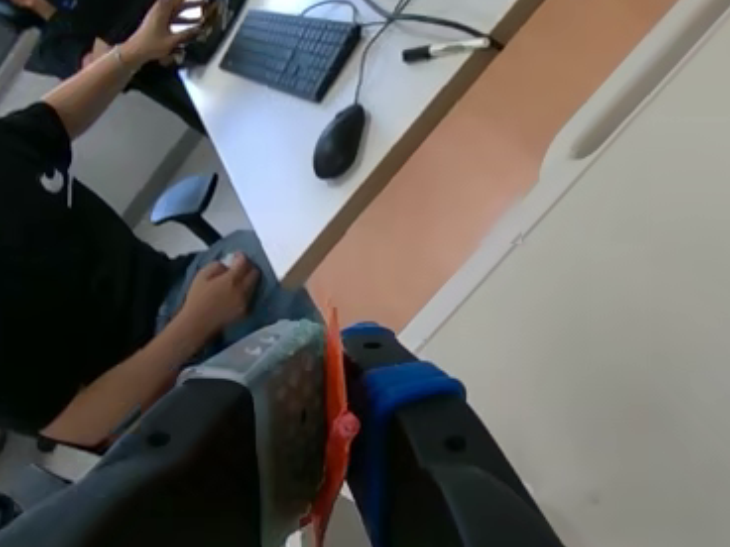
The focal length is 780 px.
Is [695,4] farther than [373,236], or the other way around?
[373,236]

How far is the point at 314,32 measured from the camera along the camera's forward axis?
3.698 feet

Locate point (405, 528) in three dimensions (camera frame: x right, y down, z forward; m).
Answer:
(0.005, 0.032, 0.096)

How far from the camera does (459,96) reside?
2.801ft

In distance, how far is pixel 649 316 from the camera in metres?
0.279

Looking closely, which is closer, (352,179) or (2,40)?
(352,179)

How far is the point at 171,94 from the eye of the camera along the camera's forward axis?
2.498 meters

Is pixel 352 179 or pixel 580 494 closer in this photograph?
pixel 580 494

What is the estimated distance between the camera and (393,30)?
38.95 inches

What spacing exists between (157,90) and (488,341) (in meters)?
2.330

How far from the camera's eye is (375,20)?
1.037 meters

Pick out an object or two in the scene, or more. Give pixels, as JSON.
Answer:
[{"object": "orange handle", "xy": [336, 435]}]

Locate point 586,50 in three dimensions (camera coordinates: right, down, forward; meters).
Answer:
(0.205, -0.206, 0.725)

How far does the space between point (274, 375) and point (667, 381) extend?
0.193 meters

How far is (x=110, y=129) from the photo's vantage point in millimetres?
3225

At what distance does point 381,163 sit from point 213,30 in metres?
0.703

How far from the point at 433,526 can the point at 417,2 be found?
0.969 meters

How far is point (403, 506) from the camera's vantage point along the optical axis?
0.313 ft
